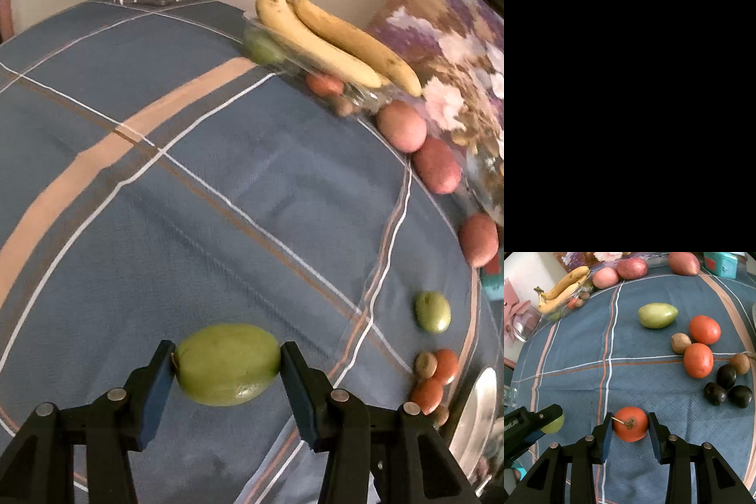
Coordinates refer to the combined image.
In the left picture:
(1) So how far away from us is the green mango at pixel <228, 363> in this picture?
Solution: ~9.6 cm
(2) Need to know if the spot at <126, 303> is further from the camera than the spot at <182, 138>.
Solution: no
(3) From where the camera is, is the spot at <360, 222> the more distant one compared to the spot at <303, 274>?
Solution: yes
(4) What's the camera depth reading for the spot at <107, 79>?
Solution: ~16.8 cm
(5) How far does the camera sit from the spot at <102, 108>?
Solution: ~15.8 cm
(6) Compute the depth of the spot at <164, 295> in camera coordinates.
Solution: ~13.8 cm
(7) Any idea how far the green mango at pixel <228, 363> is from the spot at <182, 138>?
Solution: ~15.8 cm
